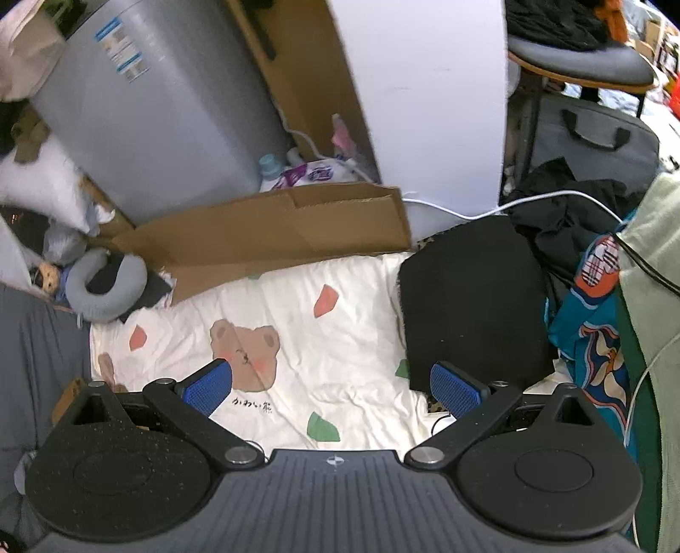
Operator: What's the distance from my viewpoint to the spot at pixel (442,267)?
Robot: 56.8 centimetres.
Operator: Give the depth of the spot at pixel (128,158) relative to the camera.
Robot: 60.7 centimetres.
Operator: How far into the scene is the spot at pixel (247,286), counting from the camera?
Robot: 80.3 centimetres.
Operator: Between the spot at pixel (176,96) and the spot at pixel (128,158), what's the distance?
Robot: 23.7 centimetres.
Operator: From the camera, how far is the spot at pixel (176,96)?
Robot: 48.5 centimetres.
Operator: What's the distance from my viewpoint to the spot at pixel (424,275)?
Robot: 57.6 centimetres.
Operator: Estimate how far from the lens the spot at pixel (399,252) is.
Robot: 72.8 centimetres.
